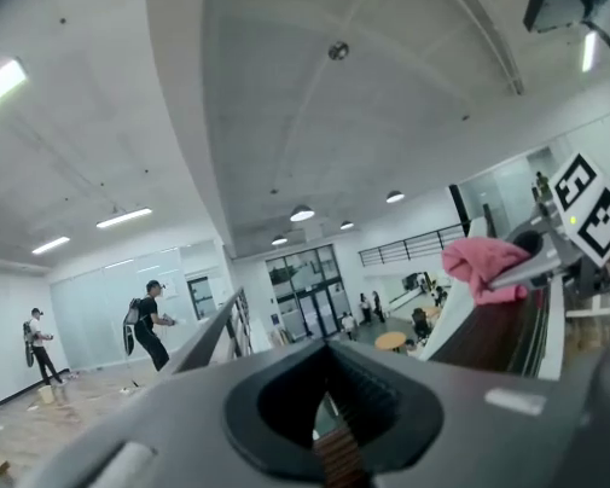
Point (393, 143) sits 13.4 feet from the camera.
From the camera's viewpoint, the closer of point (196, 99) and point (325, 311) is point (196, 99).
Along the viewing axis, point (352, 179) lies beyond point (179, 272) by 6.5 feet.
The distance between the lens and point (323, 335) is 25.2 feet.
